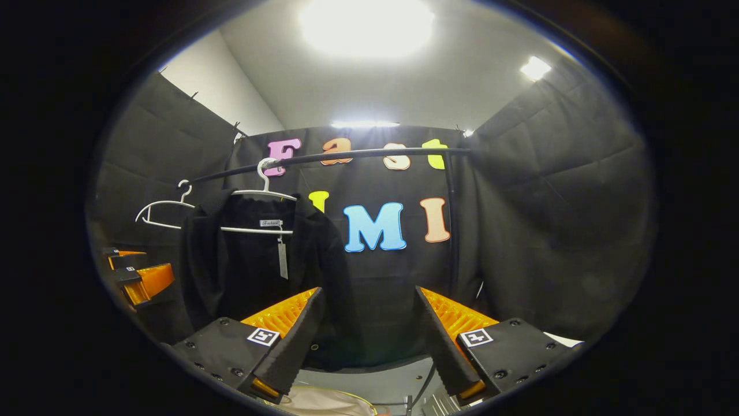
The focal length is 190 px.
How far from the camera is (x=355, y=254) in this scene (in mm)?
983

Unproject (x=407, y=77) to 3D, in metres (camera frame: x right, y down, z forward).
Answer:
(0.432, -1.844, 1.621)

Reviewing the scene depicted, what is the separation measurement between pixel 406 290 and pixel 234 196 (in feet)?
3.131

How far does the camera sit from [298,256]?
14.28 inches

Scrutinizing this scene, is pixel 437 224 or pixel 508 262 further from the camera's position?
pixel 437 224

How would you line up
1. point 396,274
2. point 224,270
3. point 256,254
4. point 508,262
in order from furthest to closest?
point 396,274 → point 508,262 → point 256,254 → point 224,270

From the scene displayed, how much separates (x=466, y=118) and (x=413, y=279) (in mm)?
2742

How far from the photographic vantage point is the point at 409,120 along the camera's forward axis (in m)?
2.443

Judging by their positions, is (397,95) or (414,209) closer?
(414,209)

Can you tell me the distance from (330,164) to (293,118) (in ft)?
6.457

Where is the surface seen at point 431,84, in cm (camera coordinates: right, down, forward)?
(74.9, -182.7, 169.5)

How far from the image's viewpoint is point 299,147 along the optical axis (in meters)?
1.173

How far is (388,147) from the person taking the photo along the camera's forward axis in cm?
121.1

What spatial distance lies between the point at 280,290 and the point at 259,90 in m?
2.726

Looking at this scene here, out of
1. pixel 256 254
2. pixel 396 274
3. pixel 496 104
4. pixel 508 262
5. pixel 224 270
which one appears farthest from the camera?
pixel 496 104

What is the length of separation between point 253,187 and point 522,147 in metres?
1.613

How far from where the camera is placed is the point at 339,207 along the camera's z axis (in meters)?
1.063

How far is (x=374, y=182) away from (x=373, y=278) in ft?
2.077

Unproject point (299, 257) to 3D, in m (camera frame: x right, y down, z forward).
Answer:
(-0.155, 0.110, 0.363)

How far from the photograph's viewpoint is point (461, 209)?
1.041m

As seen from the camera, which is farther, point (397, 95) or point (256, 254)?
point (397, 95)

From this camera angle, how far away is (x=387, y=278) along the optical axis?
3.129 ft

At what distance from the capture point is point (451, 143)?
3.997ft
